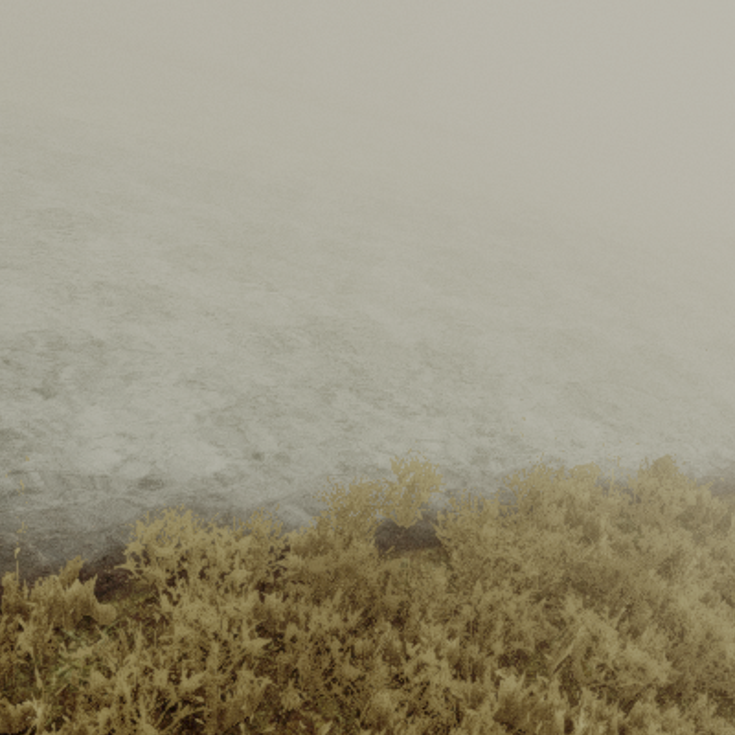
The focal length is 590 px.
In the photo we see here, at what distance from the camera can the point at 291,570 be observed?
4.69m

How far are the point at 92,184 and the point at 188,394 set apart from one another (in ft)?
28.4

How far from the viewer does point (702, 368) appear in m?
11.6

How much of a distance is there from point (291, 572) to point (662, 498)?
3830 millimetres

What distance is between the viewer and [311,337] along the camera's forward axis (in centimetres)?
897

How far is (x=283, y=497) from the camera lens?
569 centimetres

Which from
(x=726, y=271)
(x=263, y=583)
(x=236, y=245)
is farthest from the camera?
(x=726, y=271)

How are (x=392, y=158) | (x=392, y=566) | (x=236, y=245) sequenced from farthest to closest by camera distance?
1. (x=392, y=158)
2. (x=236, y=245)
3. (x=392, y=566)

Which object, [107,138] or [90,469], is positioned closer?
[90,469]

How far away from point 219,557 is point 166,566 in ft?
1.15

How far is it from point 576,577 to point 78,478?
4.39 meters

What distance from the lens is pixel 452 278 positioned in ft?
43.6

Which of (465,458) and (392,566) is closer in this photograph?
(392,566)

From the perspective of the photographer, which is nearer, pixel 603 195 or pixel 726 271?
pixel 726 271

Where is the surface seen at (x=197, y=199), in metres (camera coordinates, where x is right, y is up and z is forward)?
(-3.96, 4.06, 14.33)

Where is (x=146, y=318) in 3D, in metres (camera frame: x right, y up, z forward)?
(-2.92, 0.71, 8.38)

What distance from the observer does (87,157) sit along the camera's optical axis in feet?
50.6

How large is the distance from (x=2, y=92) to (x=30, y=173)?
11.3 meters

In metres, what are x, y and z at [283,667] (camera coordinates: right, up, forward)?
(-0.49, -1.86, 3.99)

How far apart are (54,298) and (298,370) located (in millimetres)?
3353

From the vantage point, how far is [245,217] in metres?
13.9

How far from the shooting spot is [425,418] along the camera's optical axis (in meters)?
7.57
